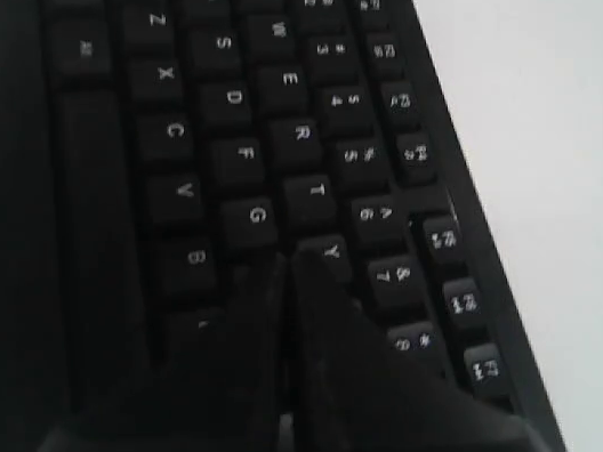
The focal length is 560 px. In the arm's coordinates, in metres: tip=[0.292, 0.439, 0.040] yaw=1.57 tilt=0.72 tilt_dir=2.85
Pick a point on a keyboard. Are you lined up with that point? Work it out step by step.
Keyboard: pixel (208, 94)
Where the gripper would land if lowered straight down: (258, 325)
Gap right in the picture ≈ -0.016 m
Gap up in the picture ≈ 0.065 m
Picture right, in the arm's axes = (cos(yaw), sin(yaw)) = (cos(1.57), sin(1.57)) = (0.001, 1.000)
Picture up, in the arm's axes = (-sin(yaw), cos(yaw)) = (-1.000, 0.001)
Move = gap right × picture right + gap up × picture up = -0.016 × (0.001, 1.000) + 0.065 × (-1.000, 0.001) = (-0.065, -0.016) m
New position = tip + move = (0.292, 0.439) + (-0.065, -0.016) = (0.227, 0.423) m
Distance to move = √((-0.065)² + (-0.016)²) = 0.067 m
Lined up (within 0.02 m)? 0.067 ≥ 0.02, so no
